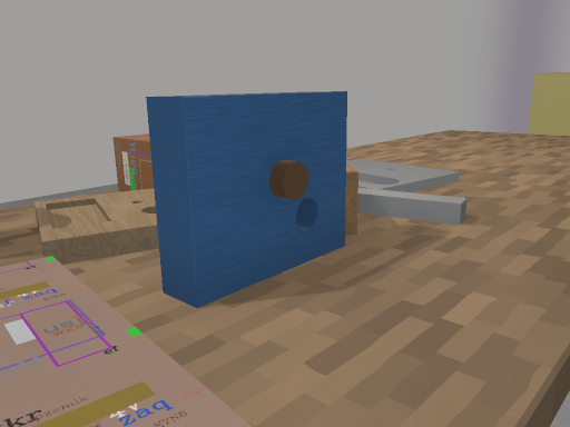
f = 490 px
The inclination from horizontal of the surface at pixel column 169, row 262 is 90 degrees.
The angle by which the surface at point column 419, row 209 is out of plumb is 0 degrees.
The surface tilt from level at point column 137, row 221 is 1 degree.
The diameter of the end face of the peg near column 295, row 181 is 2.4 cm.
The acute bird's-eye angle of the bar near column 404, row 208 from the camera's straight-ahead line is 59 degrees.
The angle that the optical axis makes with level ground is 15 degrees.
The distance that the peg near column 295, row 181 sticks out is 1.1 cm.
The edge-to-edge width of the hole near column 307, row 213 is 2.3 cm.
